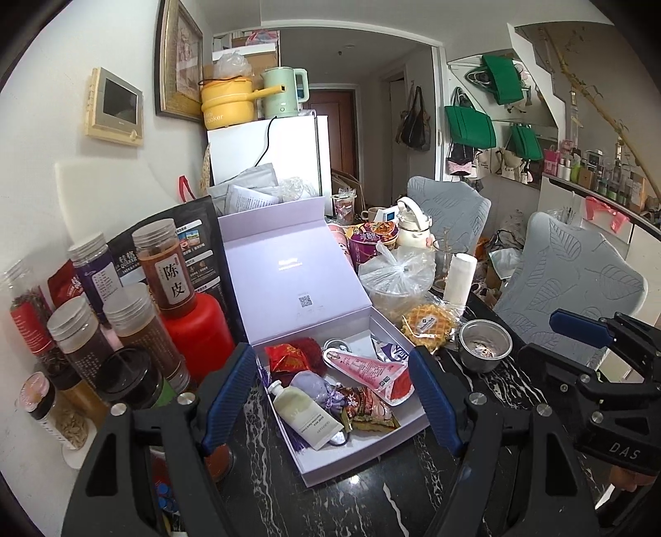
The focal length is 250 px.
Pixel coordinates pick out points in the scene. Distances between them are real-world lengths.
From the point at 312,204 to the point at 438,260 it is 0.33 m.
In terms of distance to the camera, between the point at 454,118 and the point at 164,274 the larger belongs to the point at 454,118.
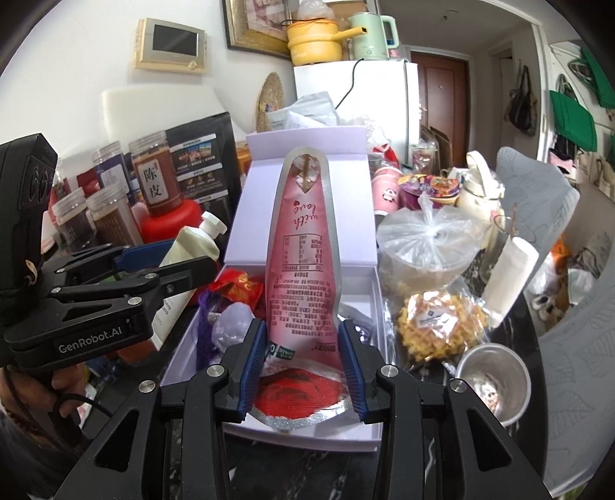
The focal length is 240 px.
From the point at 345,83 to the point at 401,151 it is 0.36 m.
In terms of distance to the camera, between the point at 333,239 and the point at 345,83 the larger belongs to the point at 345,83.
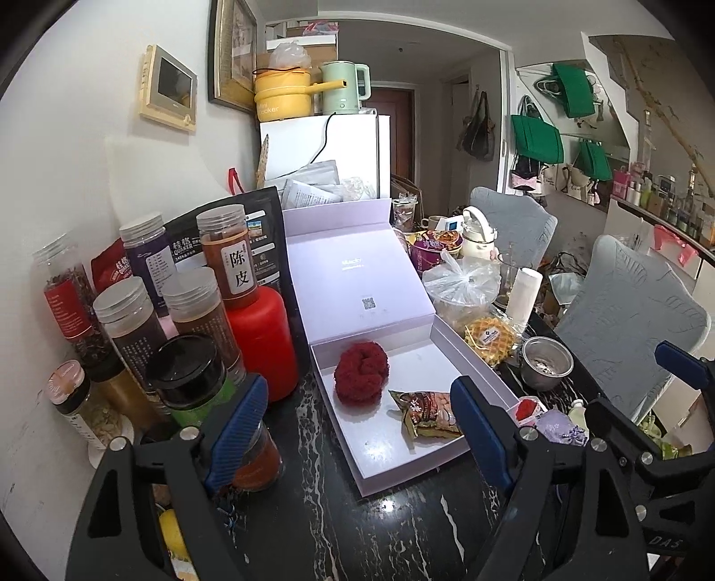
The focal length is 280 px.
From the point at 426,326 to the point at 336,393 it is 0.19 m.
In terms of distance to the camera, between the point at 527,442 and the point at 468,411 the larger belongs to the point at 468,411.
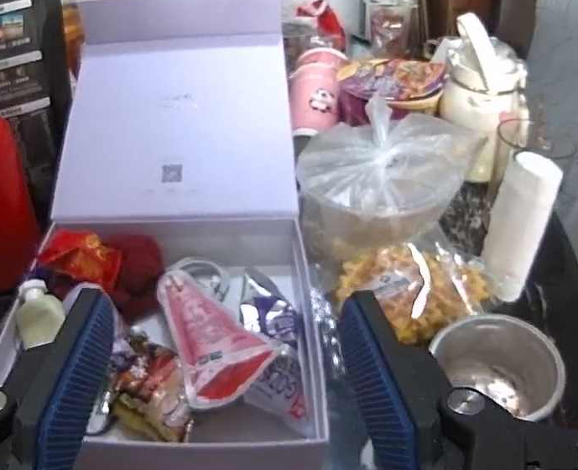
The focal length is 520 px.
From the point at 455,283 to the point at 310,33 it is 0.52 m.
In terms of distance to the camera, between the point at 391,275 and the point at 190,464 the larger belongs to the point at 391,275.
